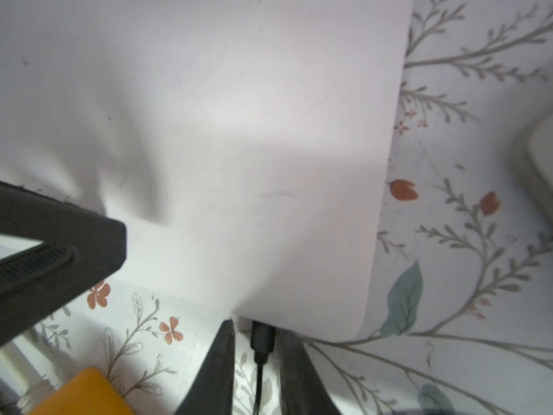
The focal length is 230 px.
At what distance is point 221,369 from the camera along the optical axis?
6.8 centimetres

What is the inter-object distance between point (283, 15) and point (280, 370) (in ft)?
0.40

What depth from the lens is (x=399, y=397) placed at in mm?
94

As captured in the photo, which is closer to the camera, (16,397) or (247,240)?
(247,240)

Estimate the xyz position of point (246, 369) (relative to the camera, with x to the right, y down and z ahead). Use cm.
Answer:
(-1.4, 6.7, 10.3)

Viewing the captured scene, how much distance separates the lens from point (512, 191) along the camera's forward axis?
8.7 cm

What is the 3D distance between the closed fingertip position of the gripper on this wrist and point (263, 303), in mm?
12

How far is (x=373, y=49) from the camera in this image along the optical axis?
0.08 meters

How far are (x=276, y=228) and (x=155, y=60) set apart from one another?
0.08 metres

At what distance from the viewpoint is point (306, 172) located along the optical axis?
87 mm

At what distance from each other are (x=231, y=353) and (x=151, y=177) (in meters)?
0.07

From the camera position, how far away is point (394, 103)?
0.279ft

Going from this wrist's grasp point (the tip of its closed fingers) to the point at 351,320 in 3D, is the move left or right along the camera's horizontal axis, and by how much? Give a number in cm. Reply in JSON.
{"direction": "right", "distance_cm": 3.6}

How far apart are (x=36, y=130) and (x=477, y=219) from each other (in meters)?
0.18

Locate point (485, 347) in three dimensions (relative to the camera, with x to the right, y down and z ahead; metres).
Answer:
(0.074, 0.046, 0.090)

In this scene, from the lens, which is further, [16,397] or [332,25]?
[16,397]

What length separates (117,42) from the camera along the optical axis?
0.09 m

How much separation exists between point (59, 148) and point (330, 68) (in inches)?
4.56

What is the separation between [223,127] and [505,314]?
117 mm

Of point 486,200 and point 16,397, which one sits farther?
point 16,397

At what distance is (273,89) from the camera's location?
0.08 metres

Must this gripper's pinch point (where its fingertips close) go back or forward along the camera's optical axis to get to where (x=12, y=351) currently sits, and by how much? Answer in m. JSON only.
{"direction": "forward", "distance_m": 0.020}

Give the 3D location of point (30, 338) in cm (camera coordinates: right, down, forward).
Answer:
(-14.1, 7.0, 12.1)

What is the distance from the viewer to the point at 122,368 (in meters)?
0.11

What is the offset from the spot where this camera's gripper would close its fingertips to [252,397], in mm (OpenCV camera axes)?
(-3, 29, 7)
